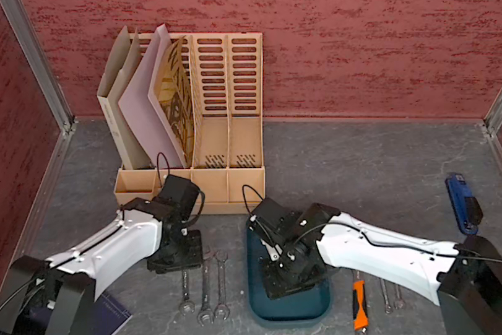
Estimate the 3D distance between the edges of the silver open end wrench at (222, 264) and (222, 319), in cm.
11.2
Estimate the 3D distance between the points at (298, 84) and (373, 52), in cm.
20.6
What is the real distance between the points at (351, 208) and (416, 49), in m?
0.421
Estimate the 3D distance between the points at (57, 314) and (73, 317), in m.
0.018
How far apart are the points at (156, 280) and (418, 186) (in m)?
0.655
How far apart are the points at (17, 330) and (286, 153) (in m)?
0.798
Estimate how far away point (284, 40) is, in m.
1.060
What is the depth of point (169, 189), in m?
0.755
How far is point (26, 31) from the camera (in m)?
1.027
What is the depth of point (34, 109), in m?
1.111
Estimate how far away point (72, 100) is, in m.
1.210
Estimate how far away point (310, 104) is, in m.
1.239
